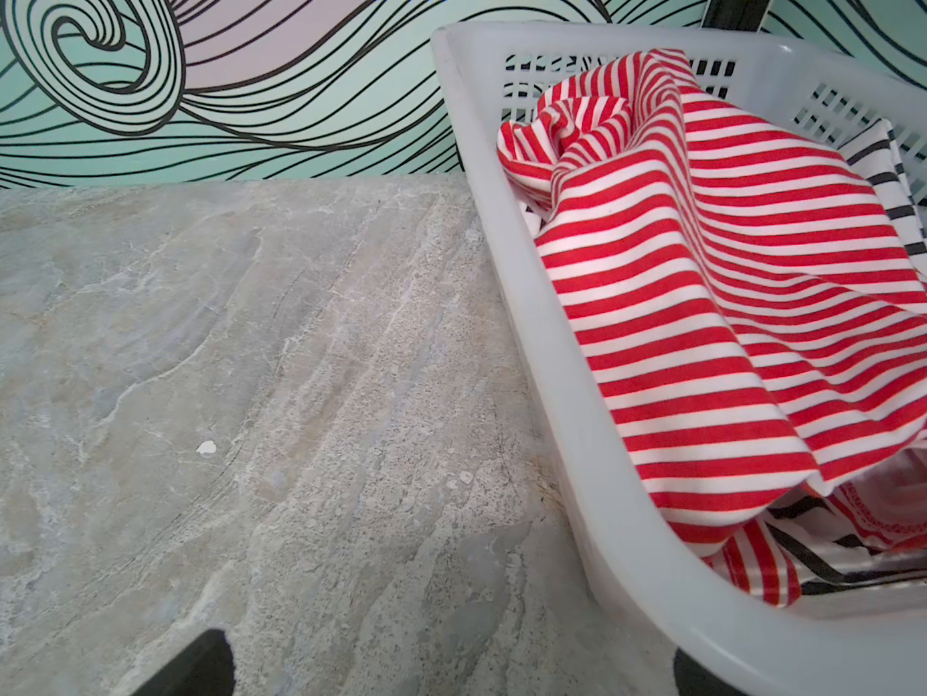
**Sideways move to line up with the red-striped cloth near (779, 358), please. Measure in centimetres.**
12.5 cm to the right

**For the next grasp on the white basket near (904, 651), shift left or shift right?**
Right

**What is the remaining forward travel for the fingers to reach the red-striped cloth near (779, 358), in centimetres?**
Approx. 9.3 cm

